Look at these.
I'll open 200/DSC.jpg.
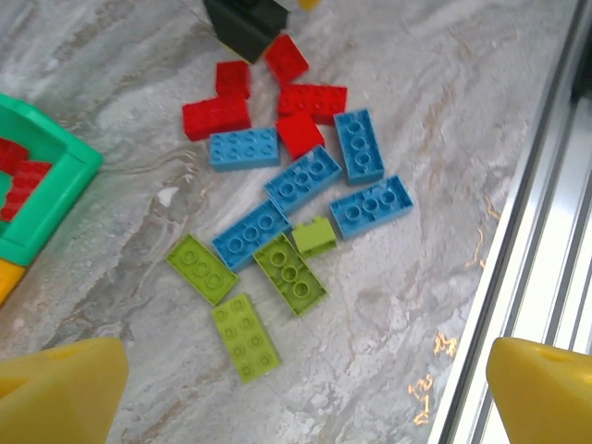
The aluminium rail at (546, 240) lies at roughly 30.0 centimetres from the camera.
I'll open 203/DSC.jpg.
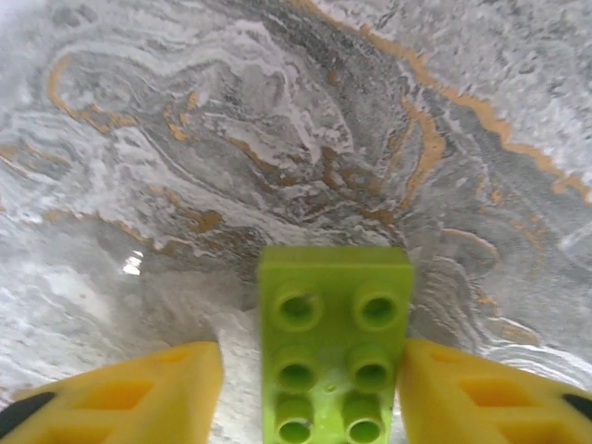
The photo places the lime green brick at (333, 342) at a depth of 7.8 centimetres.
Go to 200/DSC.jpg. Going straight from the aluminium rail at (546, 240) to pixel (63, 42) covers 55.4 centimetres.
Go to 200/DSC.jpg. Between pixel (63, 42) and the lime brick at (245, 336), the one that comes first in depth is the lime brick at (245, 336).
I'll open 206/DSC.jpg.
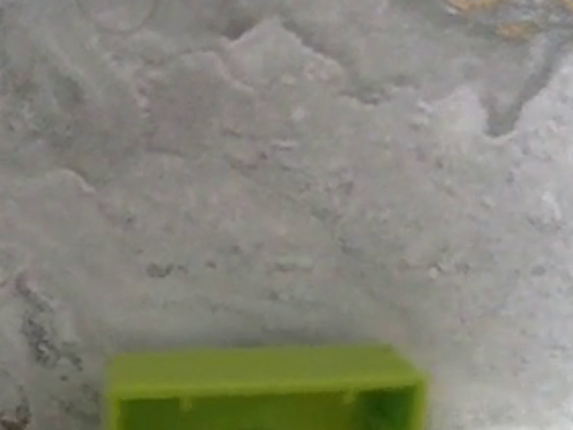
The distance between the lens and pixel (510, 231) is 9.6 centimetres.
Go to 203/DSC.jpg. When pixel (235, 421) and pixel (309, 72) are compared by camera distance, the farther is pixel (235, 421).
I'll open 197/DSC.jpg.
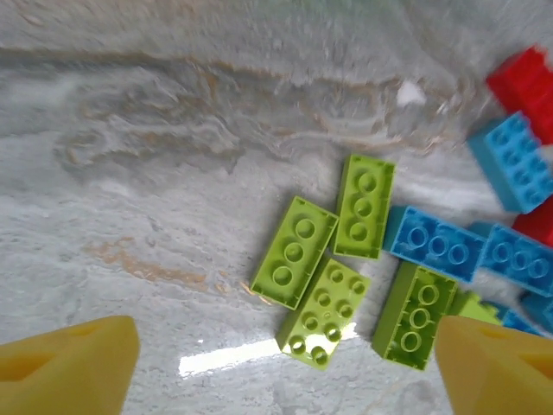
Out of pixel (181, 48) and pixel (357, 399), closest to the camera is pixel (181, 48).
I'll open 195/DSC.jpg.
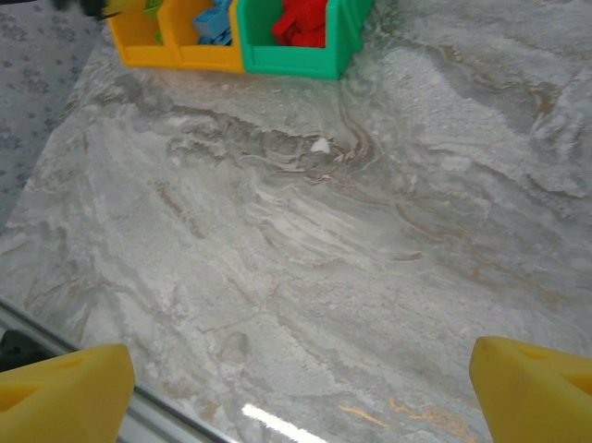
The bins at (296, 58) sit 37.6 centimetres from the camera.
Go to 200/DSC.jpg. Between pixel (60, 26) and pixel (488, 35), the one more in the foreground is pixel (488, 35).
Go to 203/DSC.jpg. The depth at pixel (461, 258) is 8.4 centimetres.
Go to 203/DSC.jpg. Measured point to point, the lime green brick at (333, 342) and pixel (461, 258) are 3.5 centimetres apart.
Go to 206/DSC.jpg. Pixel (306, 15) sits 8.5 centimetres from the camera.
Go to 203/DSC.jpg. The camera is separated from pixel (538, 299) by 8.8 centimetres.
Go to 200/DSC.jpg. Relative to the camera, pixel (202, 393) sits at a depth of 29.7 centimetres.
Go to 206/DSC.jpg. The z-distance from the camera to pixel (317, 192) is 8.9 centimetres.
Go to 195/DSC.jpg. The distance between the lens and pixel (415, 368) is 27.5 centimetres.
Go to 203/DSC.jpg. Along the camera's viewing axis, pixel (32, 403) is 6.0 centimetres out.
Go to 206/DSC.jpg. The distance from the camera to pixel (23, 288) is 8.3 centimetres.
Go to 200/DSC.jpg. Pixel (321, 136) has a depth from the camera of 31.6 centimetres.
